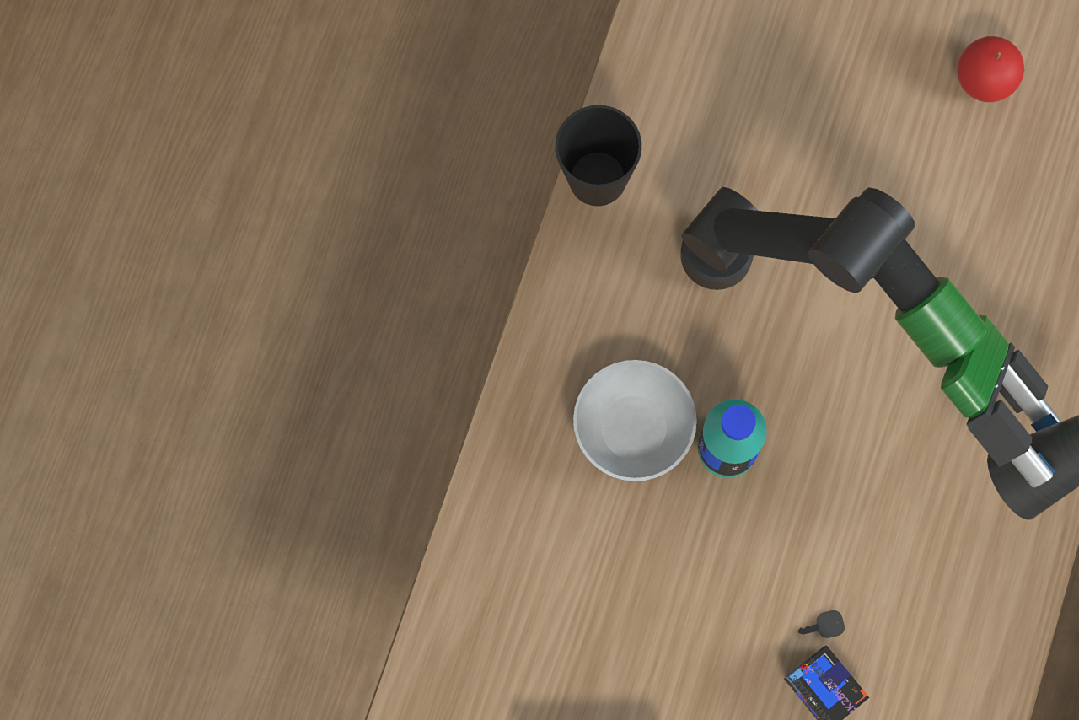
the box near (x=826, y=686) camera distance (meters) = 1.70
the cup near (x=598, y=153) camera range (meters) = 1.86
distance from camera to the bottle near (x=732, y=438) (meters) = 1.67
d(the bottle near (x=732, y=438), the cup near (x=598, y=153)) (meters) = 0.36
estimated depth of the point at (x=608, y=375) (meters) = 1.78
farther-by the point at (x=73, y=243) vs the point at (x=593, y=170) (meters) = 0.67
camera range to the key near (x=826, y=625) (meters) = 1.75
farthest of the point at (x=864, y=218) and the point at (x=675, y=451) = point at (x=675, y=451)
